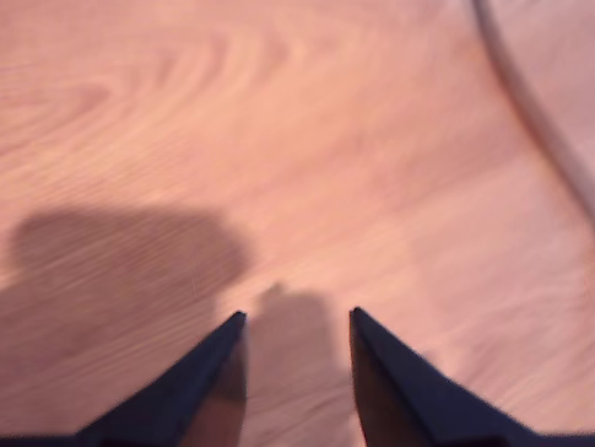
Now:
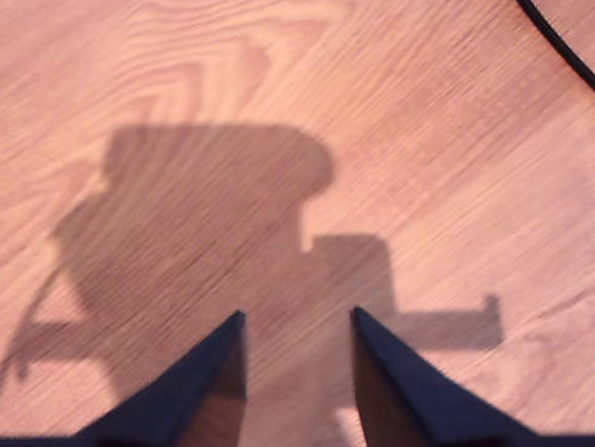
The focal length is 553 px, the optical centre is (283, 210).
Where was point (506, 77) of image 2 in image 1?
[477, 128]
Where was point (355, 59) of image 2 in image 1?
[359, 83]
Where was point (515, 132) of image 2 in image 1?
[479, 171]
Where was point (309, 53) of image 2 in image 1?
[323, 68]
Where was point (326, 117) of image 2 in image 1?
[327, 121]
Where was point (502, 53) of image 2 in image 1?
[477, 109]
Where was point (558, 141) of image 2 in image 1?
[512, 187]
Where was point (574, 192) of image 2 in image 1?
[519, 229]
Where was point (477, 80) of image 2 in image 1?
[455, 124]
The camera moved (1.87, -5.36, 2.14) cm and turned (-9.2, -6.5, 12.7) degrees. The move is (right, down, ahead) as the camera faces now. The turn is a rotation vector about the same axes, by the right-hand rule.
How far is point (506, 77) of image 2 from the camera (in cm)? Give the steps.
Match in image 1: (477, 128)
Lens distortion: small
Without the rotation = (477, 128) rotated by (9.2, 6.5, -12.7) degrees = (525, -24)
Shift in y = -24 - 77 = -101 px
Pixels from centre = -24 - 210 = -234 px
Depth = (focal length * move down - pixels from centre * move ahead) / shift = (553 * (-5.36) - (-234) * 2.14) / (-101) = (-2964.08 - (-500.76)) / (-101) = -2463.32 / (-101) = 24.4 cm
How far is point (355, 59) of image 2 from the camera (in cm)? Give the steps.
Match in image 1: (359, 83)
Lens distortion: small
Without the rotation = (359, 83) rotated by (9.2, 6.5, -12.7) degrees = (387, -40)
Shift in y = -40 - 59 = -99 px
Pixels from centre = -40 - 210 = -250 px
Depth = (focal length * move down - pixels from centre * move ahead) / shift = (553 * (-5.36) - (-250) * 2.14) / (-99) = (-2964.08 - (-535)) / (-99) = -2429.08 / (-99) = 24.5 cm
